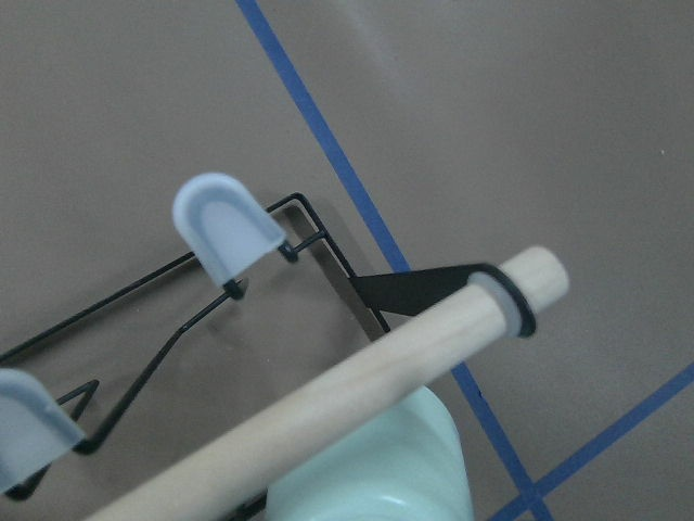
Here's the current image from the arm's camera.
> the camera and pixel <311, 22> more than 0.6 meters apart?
No.
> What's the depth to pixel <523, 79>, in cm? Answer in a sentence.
Measured from the camera, pixel <523, 79> is 31.9 centimeters away.
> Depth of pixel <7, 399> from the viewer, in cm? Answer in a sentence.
Pixel <7, 399> is at a depth of 10.9 centimeters.
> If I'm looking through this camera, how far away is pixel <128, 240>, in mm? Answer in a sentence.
From the lens, pixel <128, 240> is about 269 millimeters away.
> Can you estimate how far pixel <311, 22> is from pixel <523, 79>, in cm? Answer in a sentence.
Pixel <311, 22> lies at a distance from pixel <523, 79> of about 13.7 centimeters.
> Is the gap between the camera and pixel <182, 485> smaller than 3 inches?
No.
